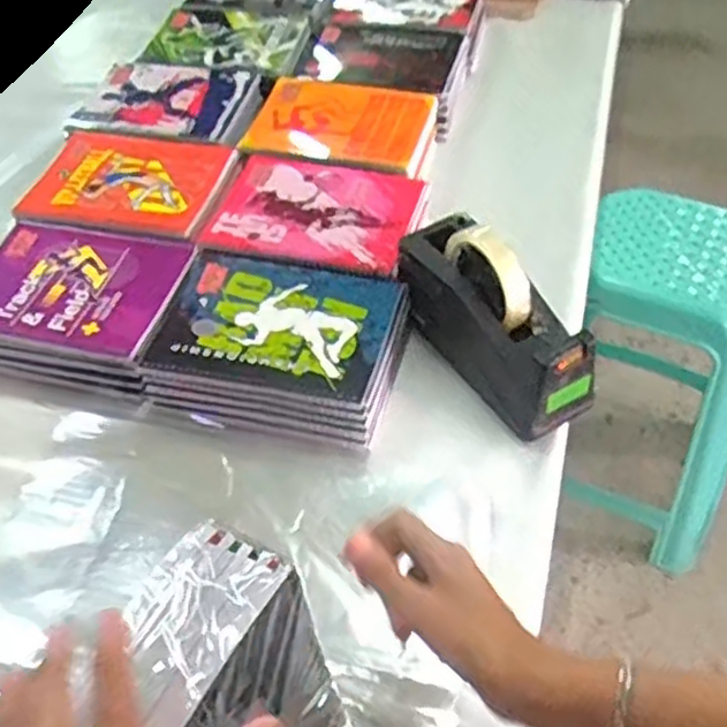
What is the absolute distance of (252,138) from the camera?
2.765 feet

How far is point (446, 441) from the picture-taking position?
0.644m

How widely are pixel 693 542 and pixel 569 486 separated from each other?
0.714 feet

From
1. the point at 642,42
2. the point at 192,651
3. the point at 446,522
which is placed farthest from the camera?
the point at 642,42

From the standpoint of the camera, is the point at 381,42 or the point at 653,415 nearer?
the point at 381,42

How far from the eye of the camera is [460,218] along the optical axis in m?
0.703

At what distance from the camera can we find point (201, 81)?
35.93 inches

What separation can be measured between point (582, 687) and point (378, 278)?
1.363ft

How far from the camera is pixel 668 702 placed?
0.366 m

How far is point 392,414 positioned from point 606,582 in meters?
0.859

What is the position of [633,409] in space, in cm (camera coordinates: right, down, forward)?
(54.6, 9.4, 157.1)

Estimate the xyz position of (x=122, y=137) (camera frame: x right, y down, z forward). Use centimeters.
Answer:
(-26.3, -24.7, 85.1)

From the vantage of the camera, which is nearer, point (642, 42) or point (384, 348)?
point (384, 348)

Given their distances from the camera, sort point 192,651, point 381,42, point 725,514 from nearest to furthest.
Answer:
1. point 192,651
2. point 381,42
3. point 725,514

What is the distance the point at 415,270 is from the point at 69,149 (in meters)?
0.425

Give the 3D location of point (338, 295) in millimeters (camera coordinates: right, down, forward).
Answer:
(-22, -60, 689)

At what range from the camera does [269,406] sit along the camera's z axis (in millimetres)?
650

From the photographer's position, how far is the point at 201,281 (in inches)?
27.86

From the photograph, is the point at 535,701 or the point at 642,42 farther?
the point at 642,42

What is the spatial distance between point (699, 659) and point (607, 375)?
569 mm

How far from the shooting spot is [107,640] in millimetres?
313

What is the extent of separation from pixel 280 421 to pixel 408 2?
657 mm

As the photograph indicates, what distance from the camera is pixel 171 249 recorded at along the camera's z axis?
737 millimetres
